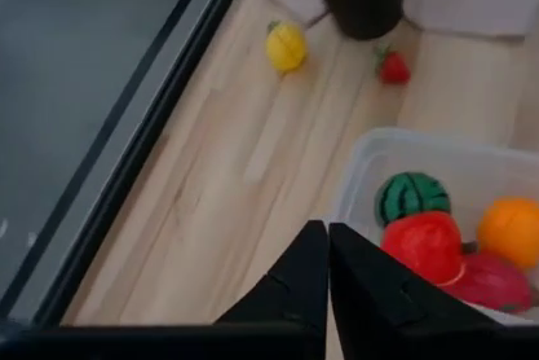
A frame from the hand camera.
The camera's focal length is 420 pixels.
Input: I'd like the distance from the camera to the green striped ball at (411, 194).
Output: ~33.3cm.
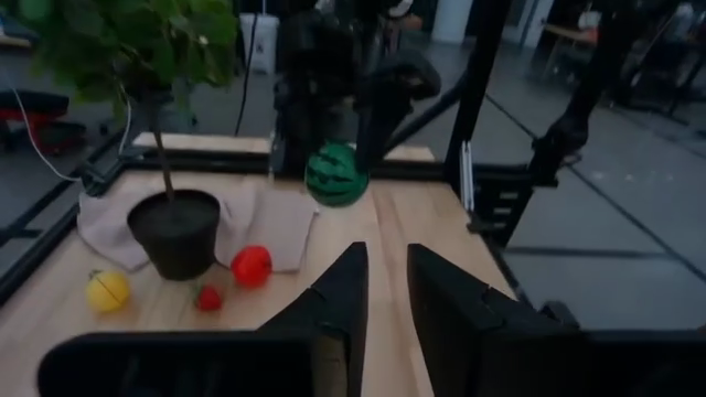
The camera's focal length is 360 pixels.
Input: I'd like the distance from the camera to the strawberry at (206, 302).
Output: ~48.0cm.
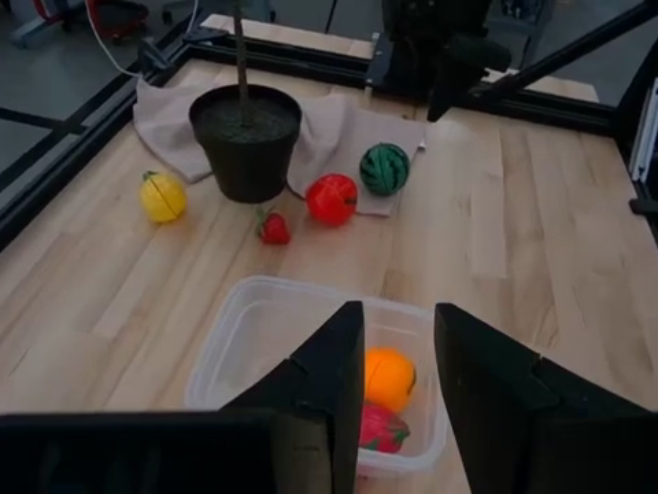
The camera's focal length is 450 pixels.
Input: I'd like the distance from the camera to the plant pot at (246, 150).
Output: ~45.5cm.
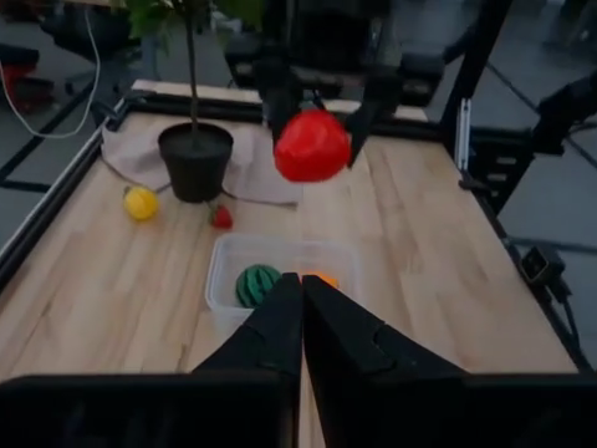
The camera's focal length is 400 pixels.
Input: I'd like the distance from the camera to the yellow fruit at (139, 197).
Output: ~61.7cm.
